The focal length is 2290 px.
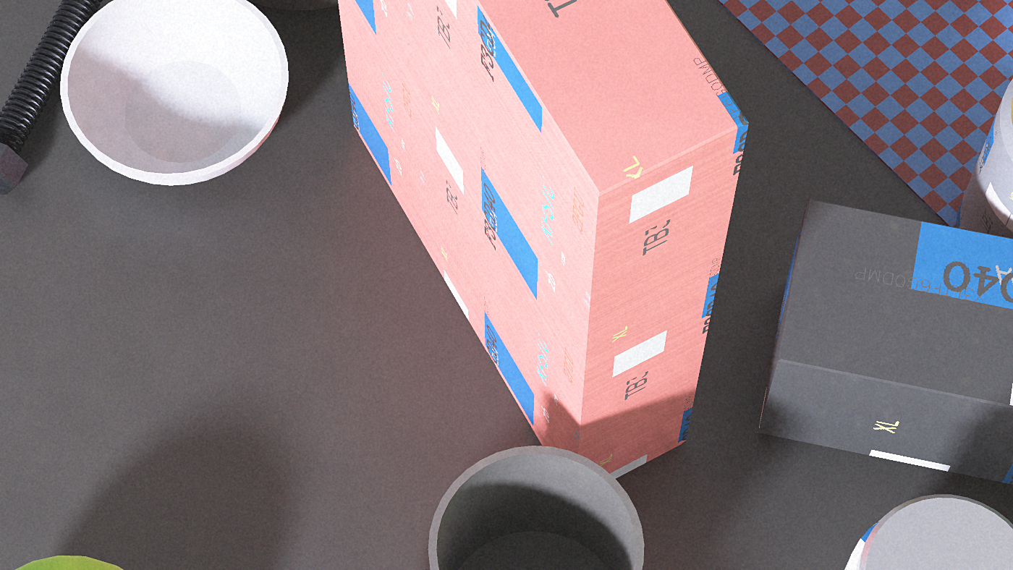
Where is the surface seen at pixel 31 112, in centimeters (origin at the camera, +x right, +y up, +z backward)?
(-20.5, 7.4, -98.8)

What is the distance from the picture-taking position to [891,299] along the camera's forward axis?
881mm

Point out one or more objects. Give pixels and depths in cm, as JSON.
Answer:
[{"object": "box", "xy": [561, 196], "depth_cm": 72.3}, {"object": "bowl", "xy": [174, 87], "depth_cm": 100.6}]

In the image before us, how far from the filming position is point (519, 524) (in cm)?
91.2

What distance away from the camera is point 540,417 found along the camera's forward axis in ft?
3.010

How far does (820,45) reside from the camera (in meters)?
1.018

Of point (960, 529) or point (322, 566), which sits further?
point (322, 566)

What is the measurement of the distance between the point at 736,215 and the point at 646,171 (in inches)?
11.99

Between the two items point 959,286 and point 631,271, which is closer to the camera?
point 631,271

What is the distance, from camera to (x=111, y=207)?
0.986 m

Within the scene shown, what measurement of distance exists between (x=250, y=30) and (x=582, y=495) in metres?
0.270

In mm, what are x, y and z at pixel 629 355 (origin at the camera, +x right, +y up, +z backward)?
(44, -25, -816)

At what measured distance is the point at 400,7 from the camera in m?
0.811

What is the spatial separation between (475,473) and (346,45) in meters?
0.200

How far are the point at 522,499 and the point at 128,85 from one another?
0.270 m

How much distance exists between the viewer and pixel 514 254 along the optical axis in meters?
0.824

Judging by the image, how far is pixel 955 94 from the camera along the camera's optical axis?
39.67 inches

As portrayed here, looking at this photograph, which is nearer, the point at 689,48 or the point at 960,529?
the point at 689,48
